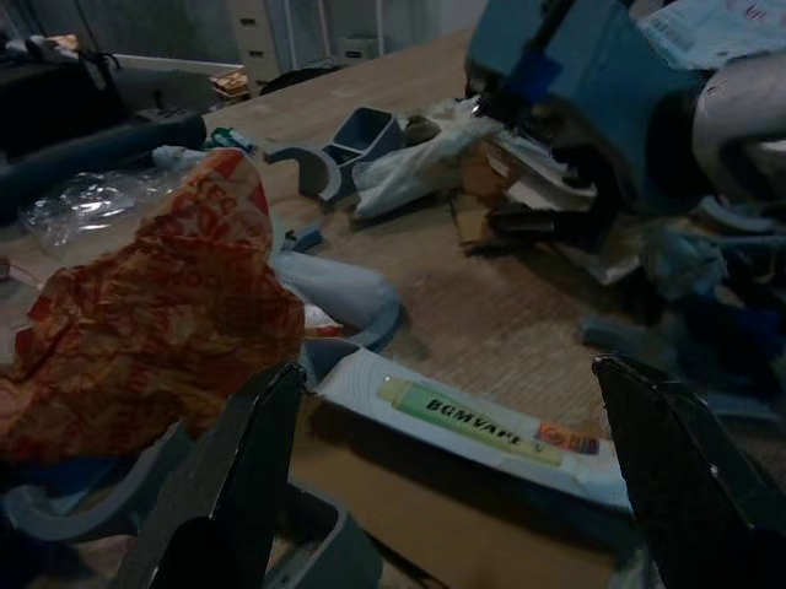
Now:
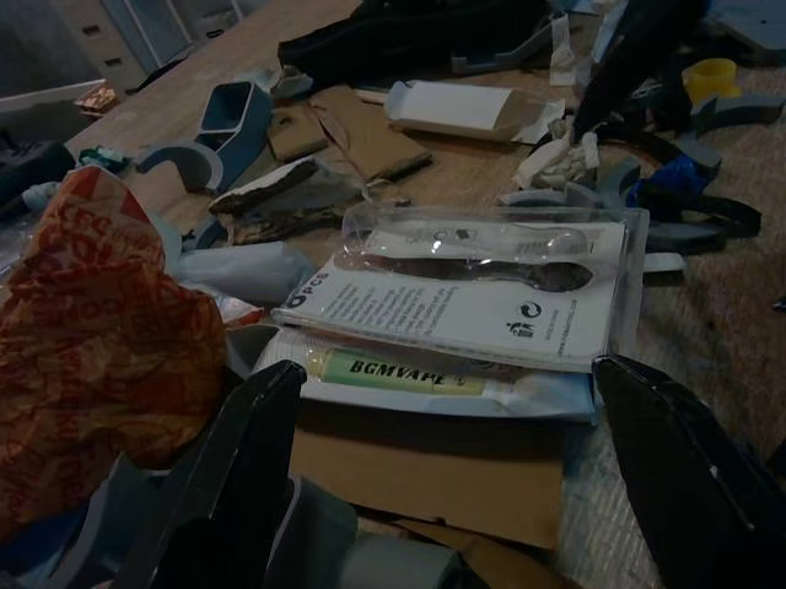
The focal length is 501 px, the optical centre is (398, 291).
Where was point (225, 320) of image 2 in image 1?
[305, 327]
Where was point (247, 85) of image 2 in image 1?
[388, 116]
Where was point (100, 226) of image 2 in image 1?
[226, 205]
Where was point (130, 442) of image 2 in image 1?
[184, 412]
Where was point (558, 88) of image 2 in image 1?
hidden
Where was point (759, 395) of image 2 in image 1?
out of view
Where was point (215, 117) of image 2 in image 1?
[349, 134]
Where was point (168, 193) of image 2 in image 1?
[282, 188]
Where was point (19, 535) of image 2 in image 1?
[61, 463]
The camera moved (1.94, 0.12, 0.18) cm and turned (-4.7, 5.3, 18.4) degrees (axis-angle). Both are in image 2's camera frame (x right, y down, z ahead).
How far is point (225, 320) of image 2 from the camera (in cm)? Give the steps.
In image 1: (305, 327)
Lens distortion: small
Corrected for the turn = (305, 327) rotated by (4.7, -5.3, -18.4) degrees = (267, 322)
Disparity in x = 267 - 225 = 42 px
Pixels from centre = 267 - 398 = -131 px
Depth = (focal length * move right - pixels from centre * move ahead) / disparity = (501 * 1.94 - (-131) * 0.18) / 42 = (971.94 - (-23.58)) / 42 = 995.52 / 42 = 23.7 cm
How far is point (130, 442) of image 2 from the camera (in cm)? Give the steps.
In image 1: (184, 412)
Lens distortion: small
Corrected for the turn = (184, 412) rotated by (4.7, -5.3, -18.4) degrees = (178, 443)
Disparity in x = 178 - 130 = 48 px
Pixels from centre = 178 - 398 = -220 px
Depth = (focal length * move right - pixels from centre * move ahead) / disparity = (501 * 1.94 - (-220) * 0.18) / 48 = (971.94 - (-39.6)) / 48 = 1011.54 / 48 = 21.1 cm
